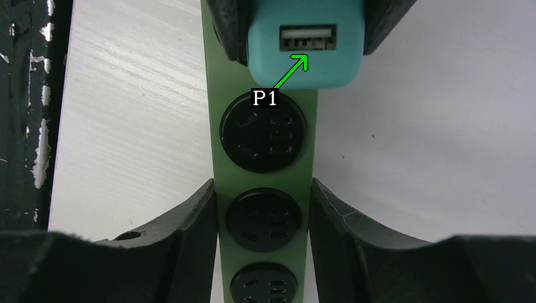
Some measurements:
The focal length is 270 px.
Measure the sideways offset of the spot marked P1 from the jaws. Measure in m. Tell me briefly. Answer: Estimate: 0.011 m to the right.
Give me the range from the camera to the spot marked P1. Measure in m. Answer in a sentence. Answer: It's roughly 0.065 m from the lens.
